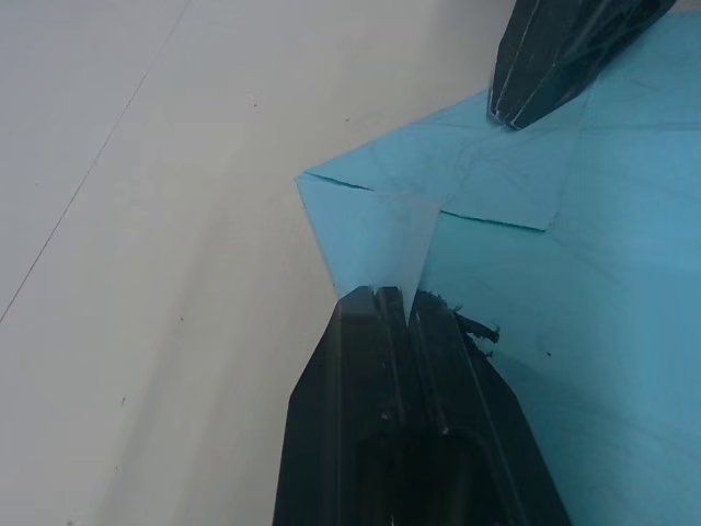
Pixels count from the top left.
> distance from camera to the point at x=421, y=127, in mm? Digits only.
120
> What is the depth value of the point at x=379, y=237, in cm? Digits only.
10.8
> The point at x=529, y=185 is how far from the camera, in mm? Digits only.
102
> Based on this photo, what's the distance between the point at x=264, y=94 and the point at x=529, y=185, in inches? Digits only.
4.4
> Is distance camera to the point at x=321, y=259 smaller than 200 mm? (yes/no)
yes
